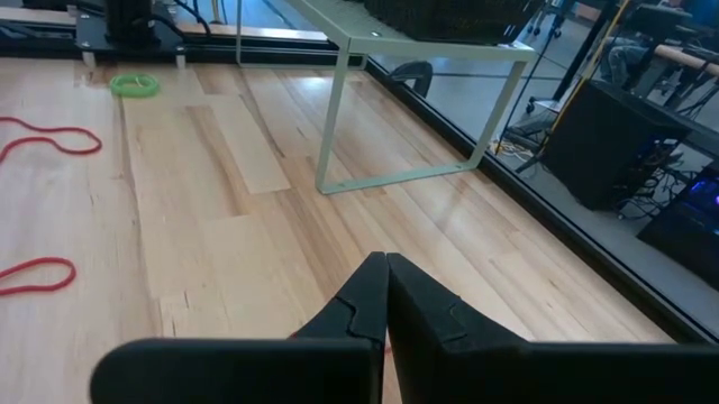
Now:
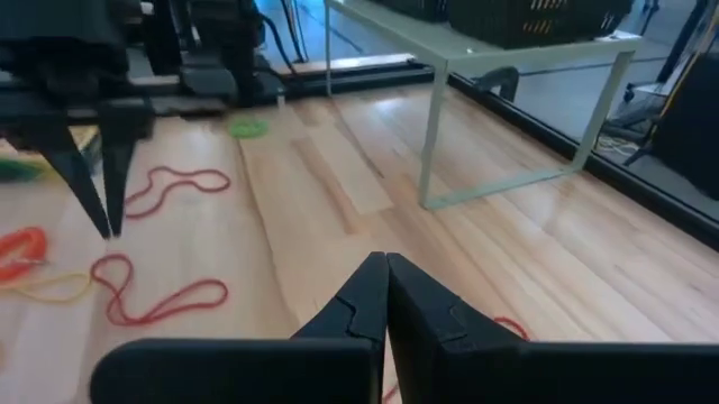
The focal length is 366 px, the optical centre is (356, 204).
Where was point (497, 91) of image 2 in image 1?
[411, 84]
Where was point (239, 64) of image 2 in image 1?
[133, 9]
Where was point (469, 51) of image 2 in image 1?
[374, 34]
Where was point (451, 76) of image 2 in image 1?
[368, 62]
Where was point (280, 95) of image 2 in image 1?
[179, 55]
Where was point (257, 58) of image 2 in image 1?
[157, 6]
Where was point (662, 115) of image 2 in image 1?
[553, 128]
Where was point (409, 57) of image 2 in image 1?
[326, 36]
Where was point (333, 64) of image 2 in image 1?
[245, 30]
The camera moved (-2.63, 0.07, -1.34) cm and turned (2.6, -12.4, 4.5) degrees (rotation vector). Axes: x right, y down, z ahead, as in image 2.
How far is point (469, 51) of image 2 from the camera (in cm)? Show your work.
In image 1: (374, 34)
Lens distortion: small
Corrected for the turn = (374, 34) rotated by (-2.6, 12.4, -4.5) degrees = (441, 45)
Shift in x = 441 - 469 = -28 px
Pixels from centre = 441 - 356 = 85 px
Depth = (focal length * move right - pixels from centre * move ahead) / shift = (366 * (-2.63) - 85 * (-1.34)) / (-28) = (-962.58 - (-113.9)) / (-28) = -848.68 / (-28) = 30.3 cm
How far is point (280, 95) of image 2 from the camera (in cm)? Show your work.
In image 1: (179, 55)
Lens distortion: small
Corrected for the turn = (179, 55) rotated by (-2.6, 12.4, -4.5) degrees = (261, 95)
Shift in x = 261 - 280 = -19 px
Pixels from centre = 261 - 356 = -95 px
Depth = (focal length * move right - pixels from centre * move ahead) / shift = (366 * (-2.63) - (-95) * (-1.34)) / (-19) = (-962.58 - 127.3) / (-19) = -1089.88 / (-19) = 57.4 cm
